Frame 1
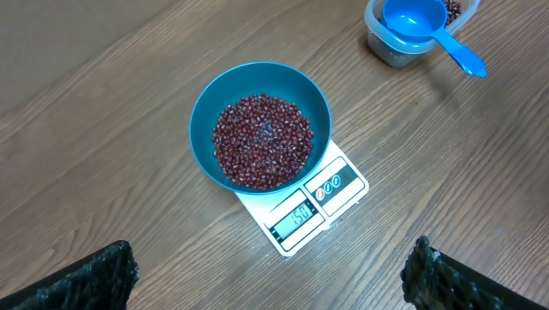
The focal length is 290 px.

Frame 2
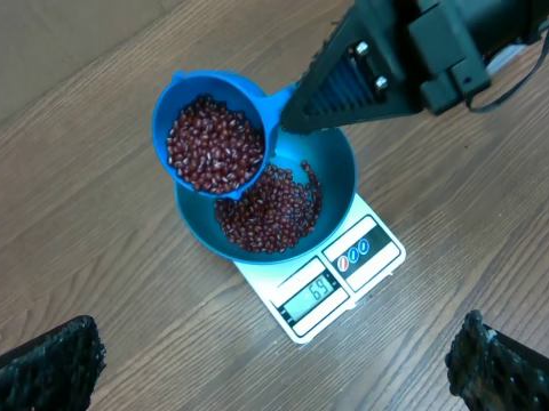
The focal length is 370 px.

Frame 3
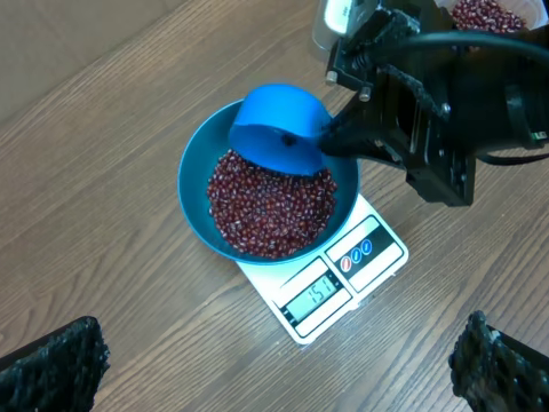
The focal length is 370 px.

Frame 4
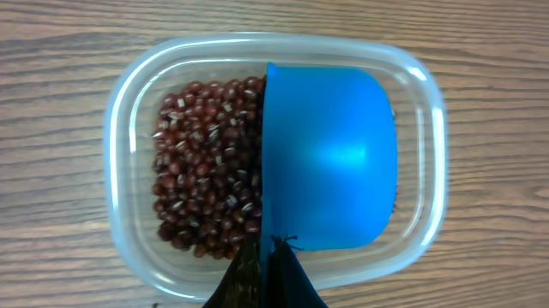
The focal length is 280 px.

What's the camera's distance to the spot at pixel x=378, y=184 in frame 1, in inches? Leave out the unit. 16.1
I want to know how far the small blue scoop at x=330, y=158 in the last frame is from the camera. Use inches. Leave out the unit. 3.7
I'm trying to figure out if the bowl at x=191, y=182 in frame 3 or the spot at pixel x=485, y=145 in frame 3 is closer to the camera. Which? spot at pixel x=485, y=145 in frame 3
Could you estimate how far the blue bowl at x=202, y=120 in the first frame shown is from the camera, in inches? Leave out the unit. 14.3
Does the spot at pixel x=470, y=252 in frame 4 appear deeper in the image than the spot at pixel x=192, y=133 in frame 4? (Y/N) Y.
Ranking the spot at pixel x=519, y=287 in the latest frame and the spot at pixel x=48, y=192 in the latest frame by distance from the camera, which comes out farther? spot at pixel x=519, y=287 in the latest frame
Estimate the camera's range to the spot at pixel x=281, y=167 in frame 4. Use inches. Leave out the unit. 3.6
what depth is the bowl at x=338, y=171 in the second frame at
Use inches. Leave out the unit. 14.6
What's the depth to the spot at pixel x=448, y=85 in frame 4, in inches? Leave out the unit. 8.8
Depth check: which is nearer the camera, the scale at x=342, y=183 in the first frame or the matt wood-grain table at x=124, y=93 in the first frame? scale
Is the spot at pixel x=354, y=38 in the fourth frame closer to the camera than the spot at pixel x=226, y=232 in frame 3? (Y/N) Y.
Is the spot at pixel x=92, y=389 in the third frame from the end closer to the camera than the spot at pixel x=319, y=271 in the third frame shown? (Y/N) Y.
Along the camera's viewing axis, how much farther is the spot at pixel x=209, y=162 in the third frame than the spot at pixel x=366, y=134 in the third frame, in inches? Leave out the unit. 6.5
